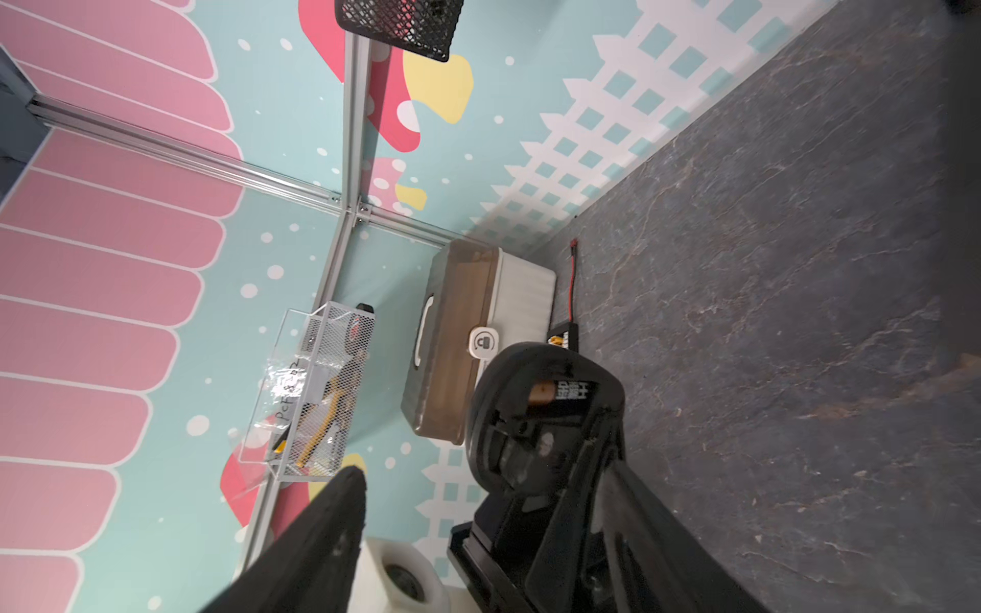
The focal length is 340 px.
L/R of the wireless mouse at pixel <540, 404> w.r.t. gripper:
right
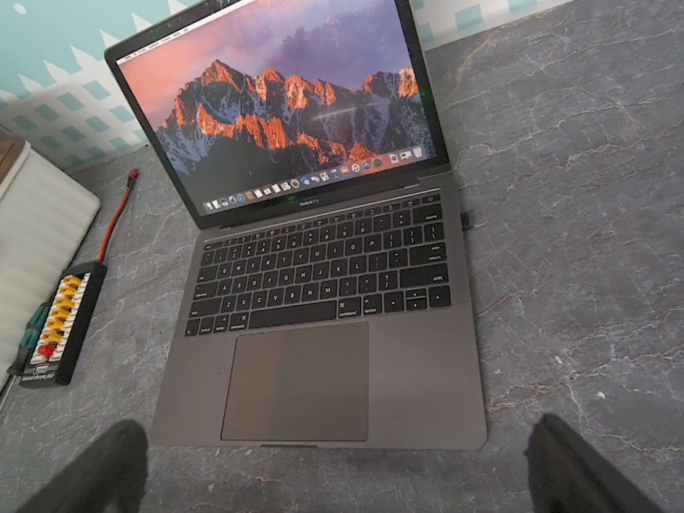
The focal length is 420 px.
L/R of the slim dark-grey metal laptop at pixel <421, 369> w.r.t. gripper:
right
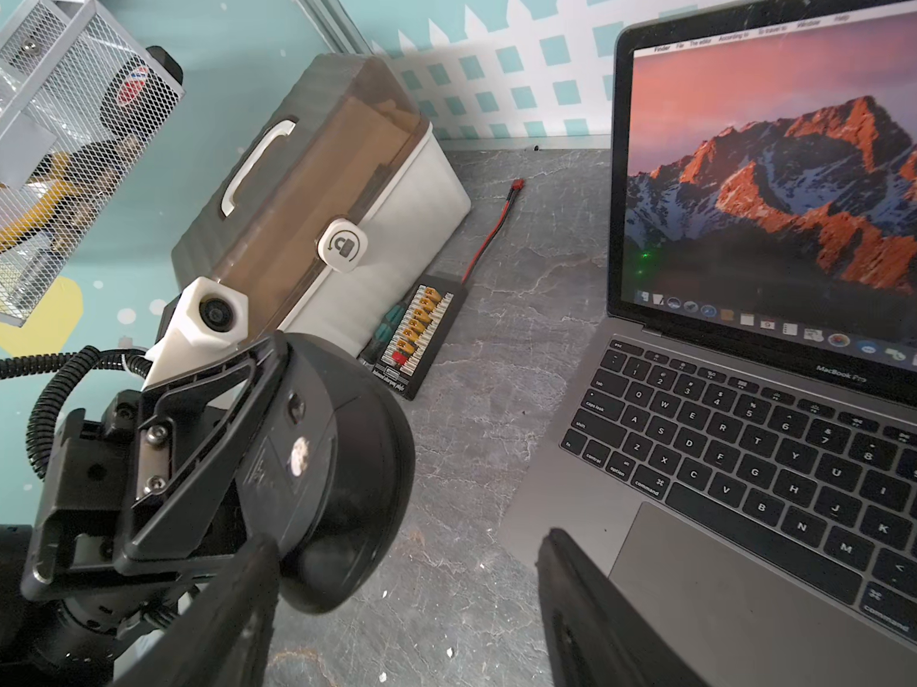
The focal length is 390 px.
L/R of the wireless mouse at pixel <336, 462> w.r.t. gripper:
left
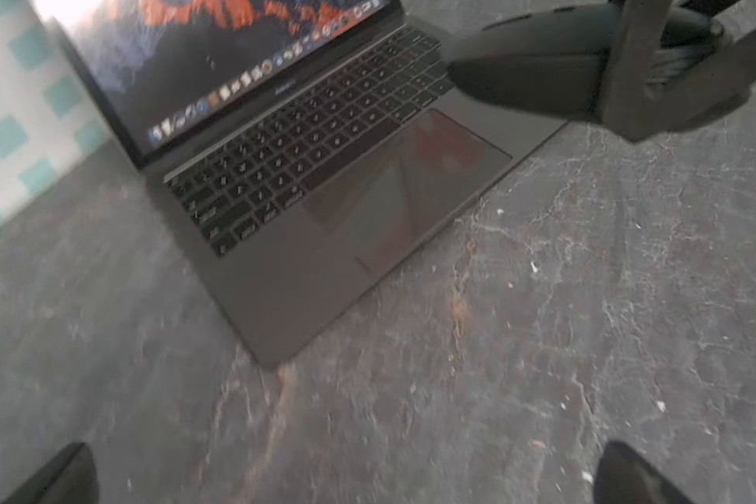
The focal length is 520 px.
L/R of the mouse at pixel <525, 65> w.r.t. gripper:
right
